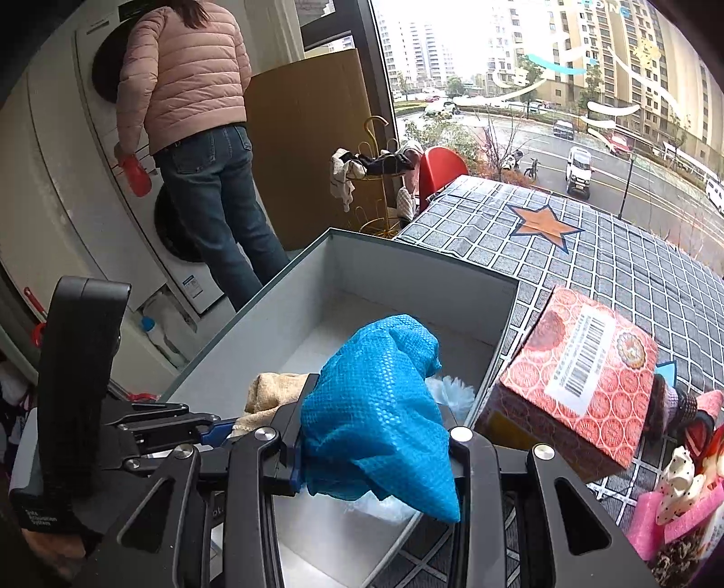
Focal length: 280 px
Q1. farther from camera: the spot at pixel 301,545 or the spot at pixel 357,434? Format: JSON
A1. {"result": "spot at pixel 301,545"}

Q2. How far away does the point located at 380,407 sit from the point where this was shot? Report lengths in cm. A rough figure will do. Format: JSON
A2. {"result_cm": 7}

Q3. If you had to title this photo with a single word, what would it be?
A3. Sorting

Q4. Which object has the greater depth, the spot at pixel 326,489 or the spot at pixel 278,529? Format: JSON
A4. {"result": "spot at pixel 278,529"}

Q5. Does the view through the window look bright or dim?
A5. Bright, slightly washed out

Q6. Find the depth of the spot at pixel 540,239. Report lengths in cm. A rough figure will do. Format: JSON
A6. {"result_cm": 39}

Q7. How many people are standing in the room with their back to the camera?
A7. There is one person standing with their back to the camera.

